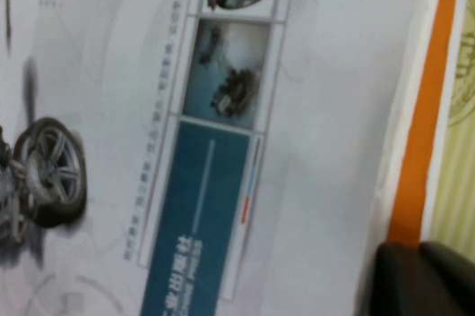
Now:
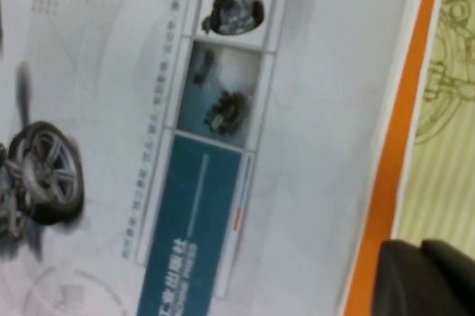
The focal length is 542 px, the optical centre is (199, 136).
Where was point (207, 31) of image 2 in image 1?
[213, 7]
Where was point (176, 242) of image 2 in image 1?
[180, 239]
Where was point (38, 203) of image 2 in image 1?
[41, 205]
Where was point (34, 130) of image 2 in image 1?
[39, 127]
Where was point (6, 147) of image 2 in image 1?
[12, 146]
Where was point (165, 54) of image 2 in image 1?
[170, 36]
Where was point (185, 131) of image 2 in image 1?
[190, 116]
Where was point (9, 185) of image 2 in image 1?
[13, 187]
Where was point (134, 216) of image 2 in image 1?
[137, 213]
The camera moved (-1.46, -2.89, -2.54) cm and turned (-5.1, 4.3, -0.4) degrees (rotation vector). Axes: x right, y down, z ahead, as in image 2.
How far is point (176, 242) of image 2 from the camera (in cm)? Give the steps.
Same point in image 1: (180, 239)
Lens distortion: small
Without the rotation = (180, 239) rotated by (5.1, -4.3, 0.4) degrees = (139, 190)
Disparity in y = 190 - 242 = -52 px
Pixels from centre = 190 - 136 = 54 px
Depth = (focal length * move down - pixels from centre * move ahead) / disparity = (542 * (-2.89) - 54 * (-2.54)) / (-52) = (-1566.38 - (-137.16)) / (-52) = -1429.22 / (-52) = 27.5 cm
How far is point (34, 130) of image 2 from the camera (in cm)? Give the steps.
Same point in image 1: (39, 127)
Lens distortion: small
Without the rotation = (39, 127) rotated by (5.1, -4.3, 0.4) degrees = (-7, 76)
Disparity in y = 76 - 130 = -54 px
Pixels from centre = 76 - 136 = -60 px
Depth = (focal length * move down - pixels from centre * move ahead) / disparity = (542 * (-2.89) - (-60) * (-2.54)) / (-54) = (-1566.38 - 152.4) / (-54) = -1718.78 / (-54) = 31.8 cm
